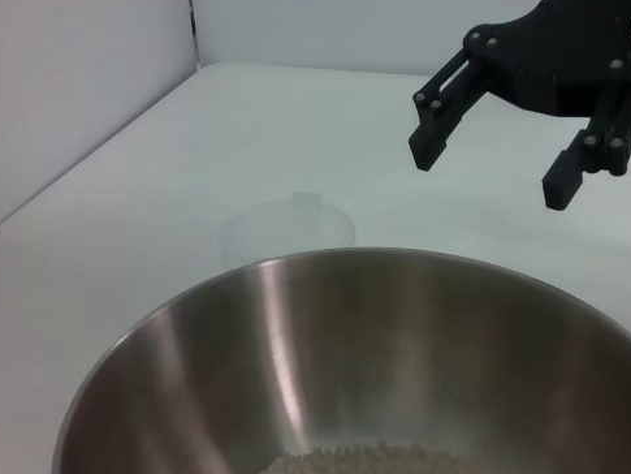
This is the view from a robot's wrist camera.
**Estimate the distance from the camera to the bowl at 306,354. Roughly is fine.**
Around 0.38 m.

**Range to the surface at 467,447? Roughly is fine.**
Maybe 0.37 m.

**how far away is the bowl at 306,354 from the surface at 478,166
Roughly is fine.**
That's roughly 0.31 m.

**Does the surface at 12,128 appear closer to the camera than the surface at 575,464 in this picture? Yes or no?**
no

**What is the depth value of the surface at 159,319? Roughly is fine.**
Around 0.34 m.

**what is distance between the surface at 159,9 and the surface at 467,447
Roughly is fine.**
Best guess: 0.55 m.

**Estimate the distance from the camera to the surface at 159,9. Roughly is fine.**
Around 0.76 m.

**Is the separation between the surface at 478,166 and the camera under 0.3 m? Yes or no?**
no

